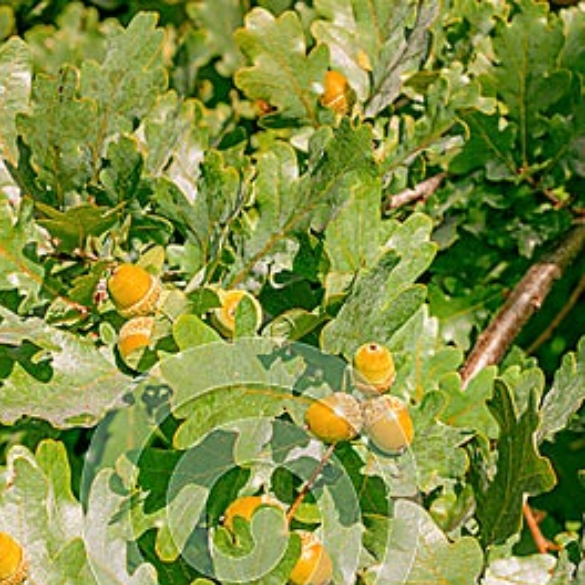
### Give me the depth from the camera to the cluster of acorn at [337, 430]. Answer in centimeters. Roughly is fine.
From where the picture was taken, the cluster of acorn at [337, 430] is about 65cm away.

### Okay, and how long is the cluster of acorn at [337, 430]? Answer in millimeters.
The longest measurement of the cluster of acorn at [337, 430] is around 77mm.

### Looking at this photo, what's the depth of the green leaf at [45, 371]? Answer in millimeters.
In this image, the depth of the green leaf at [45, 371] is roughly 690mm.

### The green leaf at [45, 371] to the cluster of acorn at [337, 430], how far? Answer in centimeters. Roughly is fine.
Between the green leaf at [45, 371] and the cluster of acorn at [337, 430], the distance is 10cm.

